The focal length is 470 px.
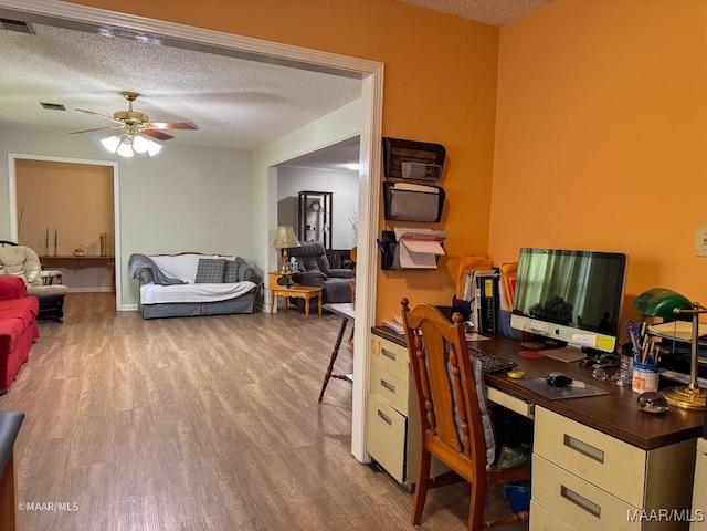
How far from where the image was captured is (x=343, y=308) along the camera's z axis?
3209 mm

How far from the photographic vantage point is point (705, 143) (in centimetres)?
169

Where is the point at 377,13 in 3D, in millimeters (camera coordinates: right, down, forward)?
(116, -1230, 2318)

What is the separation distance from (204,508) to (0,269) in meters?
4.87

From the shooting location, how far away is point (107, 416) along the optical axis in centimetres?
303

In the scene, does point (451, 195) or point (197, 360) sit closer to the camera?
point (451, 195)

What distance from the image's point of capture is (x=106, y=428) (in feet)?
9.35

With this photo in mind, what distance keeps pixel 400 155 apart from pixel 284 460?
5.60ft

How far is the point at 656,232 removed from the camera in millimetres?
1863

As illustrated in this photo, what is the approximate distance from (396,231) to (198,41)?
4.05 ft

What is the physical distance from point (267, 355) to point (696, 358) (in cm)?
372

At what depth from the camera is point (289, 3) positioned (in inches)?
83.7

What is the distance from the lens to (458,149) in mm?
2586

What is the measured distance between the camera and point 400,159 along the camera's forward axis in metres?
2.40

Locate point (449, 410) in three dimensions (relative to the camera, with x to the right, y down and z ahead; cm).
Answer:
(35, 53, 172)

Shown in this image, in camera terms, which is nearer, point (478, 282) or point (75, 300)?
point (478, 282)

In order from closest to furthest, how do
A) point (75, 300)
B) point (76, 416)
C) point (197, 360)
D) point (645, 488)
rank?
point (645, 488) → point (76, 416) → point (197, 360) → point (75, 300)

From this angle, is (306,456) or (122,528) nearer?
(122,528)

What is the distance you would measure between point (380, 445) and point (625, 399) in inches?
48.9

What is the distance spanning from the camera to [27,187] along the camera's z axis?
8.03 metres

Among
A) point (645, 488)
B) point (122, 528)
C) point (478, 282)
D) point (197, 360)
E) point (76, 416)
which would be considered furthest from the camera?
point (197, 360)

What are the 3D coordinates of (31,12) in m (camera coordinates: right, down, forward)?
(-1.18, -0.92, 1.73)

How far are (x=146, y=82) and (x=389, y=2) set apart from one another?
250 centimetres
